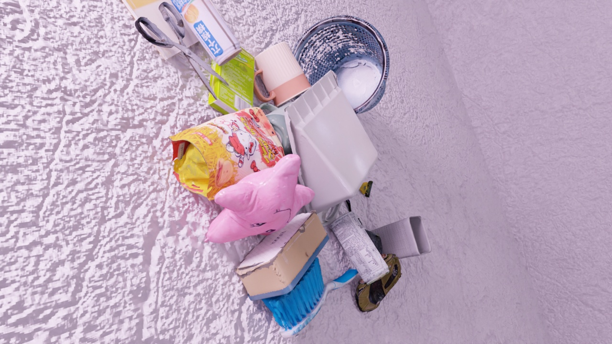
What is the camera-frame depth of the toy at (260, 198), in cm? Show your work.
Edges: (206, 241), (309, 188)
Real size across the view ≈ 17.2 cm
Size in the image = √((309 − 206)² + (241 − 188)²) = 116 px
Focal length ≈ 440 px
Depth = focal length × real size ÷ size in the image = 440 × 17.2 ÷ 116 = 65.2 cm
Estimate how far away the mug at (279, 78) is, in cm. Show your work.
Edges: (261, 51), (289, 100)
Real size across the view ≈ 11.3 cm
Size in the image = √((289 − 261)² + (100 − 51)²) = 56 px
Depth = focal length × real size ÷ size in the image = 440 × 11.3 ÷ 56 = 88.8 cm
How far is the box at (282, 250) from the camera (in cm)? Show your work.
Edges: (247, 292), (322, 224)
Real size across the view ≈ 16.2 cm
Size in the image = √((322 − 247)² + (292 − 224)²) = 101 px
Depth = focal length × real size ÷ size in the image = 440 × 16.2 ÷ 101 = 70.6 cm
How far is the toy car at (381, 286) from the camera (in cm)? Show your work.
Edges: (397, 257), (358, 307)
Real size across the view ≈ 13.8 cm
Size in the image = √((397 − 358)² + (307 − 257)²) = 63 px
Depth = focal length × real size ÷ size in the image = 440 × 13.8 ÷ 63 = 96.4 cm
